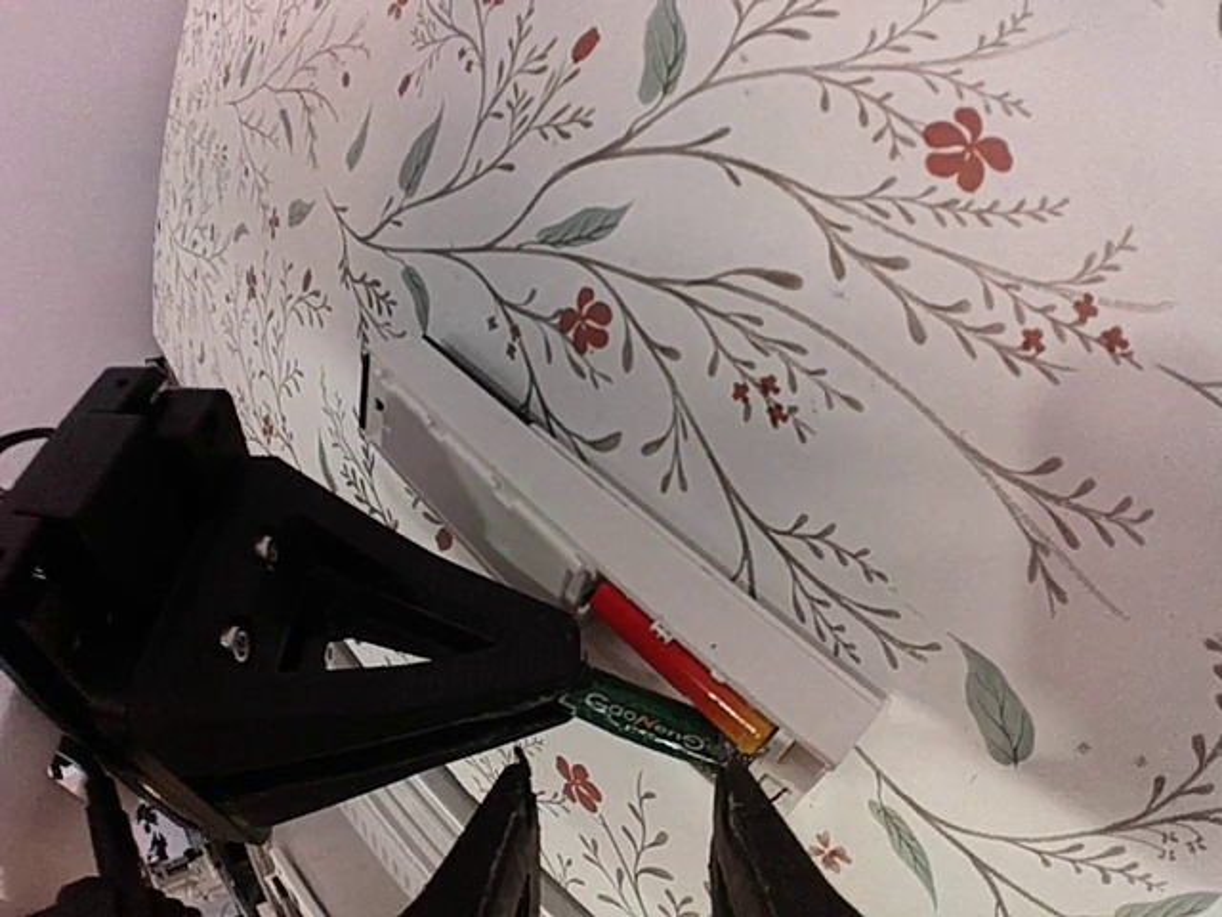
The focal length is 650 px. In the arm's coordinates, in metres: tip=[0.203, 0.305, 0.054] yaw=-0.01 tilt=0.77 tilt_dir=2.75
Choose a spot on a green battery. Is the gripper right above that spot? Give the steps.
Green battery: at (669, 726)
Where the gripper would land: (707, 724)
Error right in the picture ≈ -0.007 m
Error up in the picture ≈ -0.002 m
Picture right, in the arm's axes = (cos(yaw), sin(yaw)) = (cos(-0.01), sin(-0.01)) = (1.000, -0.010)
Picture up, in the arm's axes = (-sin(yaw), cos(yaw)) = (0.010, 1.000)
Move = error right × picture right + error up × picture up = -0.007 × (1.000, -0.010) + (-0.002) × (0.010, 1.000) = (-0.007, -0.002) m
New position = tip + move = (0.203, 0.305) + (-0.007, -0.002) = (0.196, 0.303) m
Distance to move = √((-0.007)² + (-0.002)²) = 0.007 m
Lined up (within 0.02 m)? 0.007 < 0.02, so yes
